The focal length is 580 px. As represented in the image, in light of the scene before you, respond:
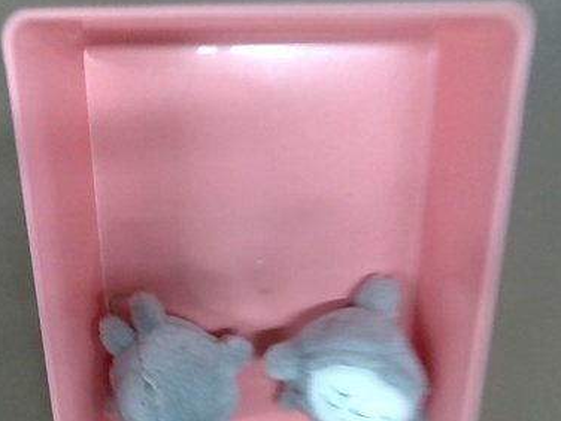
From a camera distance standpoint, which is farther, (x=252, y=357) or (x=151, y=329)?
(x=252, y=357)

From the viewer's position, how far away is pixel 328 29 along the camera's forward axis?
12.40 inches

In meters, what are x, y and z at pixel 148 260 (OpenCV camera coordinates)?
(-0.091, 0.035, 0.392)

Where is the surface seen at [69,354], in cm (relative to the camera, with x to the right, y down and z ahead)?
(-12.8, 8.7, 33.6)

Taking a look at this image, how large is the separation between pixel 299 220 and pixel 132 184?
113 millimetres

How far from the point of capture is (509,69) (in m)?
0.282

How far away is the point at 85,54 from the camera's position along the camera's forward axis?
351 mm

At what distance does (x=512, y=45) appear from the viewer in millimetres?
277

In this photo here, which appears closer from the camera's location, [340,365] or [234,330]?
[340,365]

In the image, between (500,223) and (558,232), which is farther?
(558,232)

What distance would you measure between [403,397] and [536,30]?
0.234 meters

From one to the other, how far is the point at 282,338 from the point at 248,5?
223 millimetres

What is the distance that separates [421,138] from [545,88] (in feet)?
0.261

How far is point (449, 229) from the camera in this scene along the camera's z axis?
1.144 ft

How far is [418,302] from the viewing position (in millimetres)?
400

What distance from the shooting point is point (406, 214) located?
393mm

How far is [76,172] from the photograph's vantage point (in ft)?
1.135
